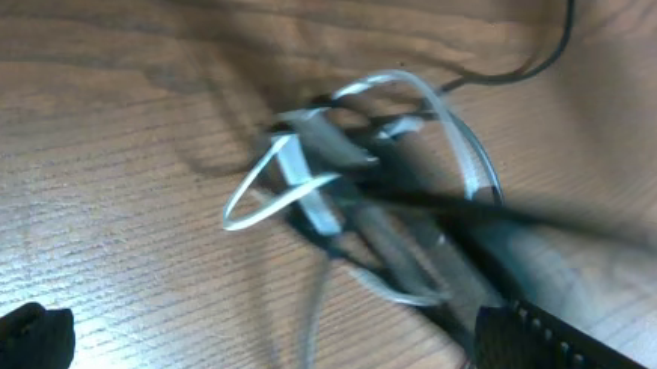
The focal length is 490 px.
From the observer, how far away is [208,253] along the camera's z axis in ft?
0.66

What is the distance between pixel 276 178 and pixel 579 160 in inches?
11.42

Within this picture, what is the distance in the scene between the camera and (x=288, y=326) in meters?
0.23

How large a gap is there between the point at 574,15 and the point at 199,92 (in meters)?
0.33

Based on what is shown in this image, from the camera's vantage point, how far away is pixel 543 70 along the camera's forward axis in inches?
14.38

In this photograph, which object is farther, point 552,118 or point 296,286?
point 552,118

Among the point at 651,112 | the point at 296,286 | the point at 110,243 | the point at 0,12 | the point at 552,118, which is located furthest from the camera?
the point at 651,112

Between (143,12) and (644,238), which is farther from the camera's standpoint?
(644,238)

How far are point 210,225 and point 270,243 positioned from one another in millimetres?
32

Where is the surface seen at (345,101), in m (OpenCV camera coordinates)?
(0.008, -0.042, 0.245)

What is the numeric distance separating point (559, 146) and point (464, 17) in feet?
0.47

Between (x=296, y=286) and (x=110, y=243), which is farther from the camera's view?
(x=296, y=286)

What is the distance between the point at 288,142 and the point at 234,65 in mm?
42

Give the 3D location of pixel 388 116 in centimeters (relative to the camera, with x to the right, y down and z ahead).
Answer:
(3.1, -3.7, 26.5)

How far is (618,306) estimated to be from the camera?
472 millimetres

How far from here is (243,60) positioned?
0.674ft

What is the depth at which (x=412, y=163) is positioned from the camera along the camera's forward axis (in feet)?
0.91

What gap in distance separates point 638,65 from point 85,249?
497 millimetres

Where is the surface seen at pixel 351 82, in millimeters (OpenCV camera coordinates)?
(11, -52, 247)

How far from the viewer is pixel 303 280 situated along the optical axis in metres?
0.24

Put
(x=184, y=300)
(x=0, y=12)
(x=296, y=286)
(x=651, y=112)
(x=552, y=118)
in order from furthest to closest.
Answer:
(x=651, y=112) → (x=552, y=118) → (x=296, y=286) → (x=184, y=300) → (x=0, y=12)

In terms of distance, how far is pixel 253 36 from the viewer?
0.21 m

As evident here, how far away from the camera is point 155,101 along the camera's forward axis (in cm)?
18.2
